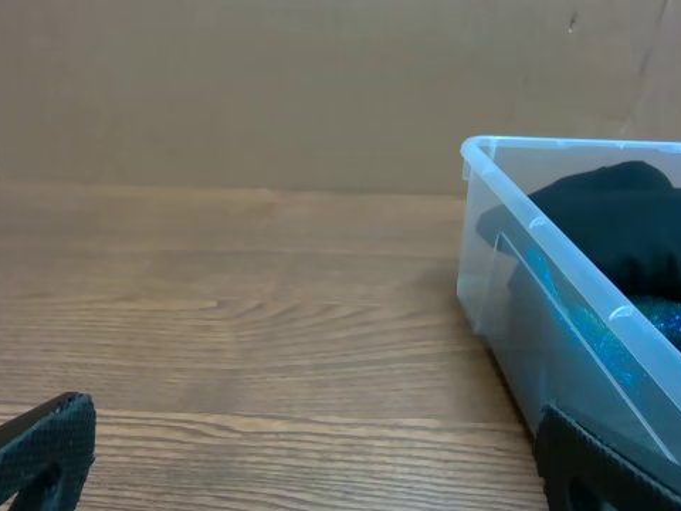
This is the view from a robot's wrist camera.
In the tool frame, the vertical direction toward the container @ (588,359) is down.
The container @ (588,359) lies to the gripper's right.
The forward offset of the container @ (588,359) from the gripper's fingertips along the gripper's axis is 106 mm.
